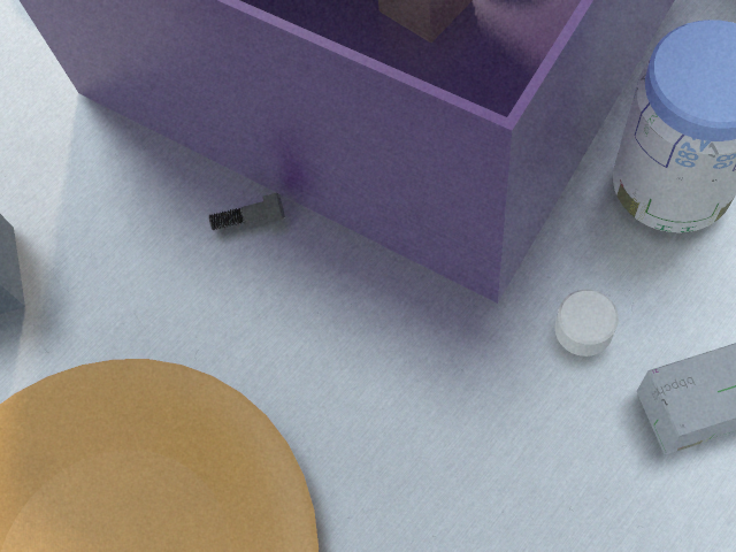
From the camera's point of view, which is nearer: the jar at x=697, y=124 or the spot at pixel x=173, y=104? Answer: jar at x=697, y=124
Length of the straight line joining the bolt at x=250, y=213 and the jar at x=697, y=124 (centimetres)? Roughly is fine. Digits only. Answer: 25
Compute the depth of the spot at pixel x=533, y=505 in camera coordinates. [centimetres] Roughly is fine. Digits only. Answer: 46
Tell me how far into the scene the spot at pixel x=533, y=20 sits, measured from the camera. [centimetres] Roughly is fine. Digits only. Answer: 58
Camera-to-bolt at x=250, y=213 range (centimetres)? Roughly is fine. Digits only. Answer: 53
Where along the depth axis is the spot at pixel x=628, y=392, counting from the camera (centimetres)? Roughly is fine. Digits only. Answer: 47
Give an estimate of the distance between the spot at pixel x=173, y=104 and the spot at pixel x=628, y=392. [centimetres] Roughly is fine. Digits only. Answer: 29
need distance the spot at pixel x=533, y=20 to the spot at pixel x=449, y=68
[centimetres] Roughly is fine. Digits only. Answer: 6
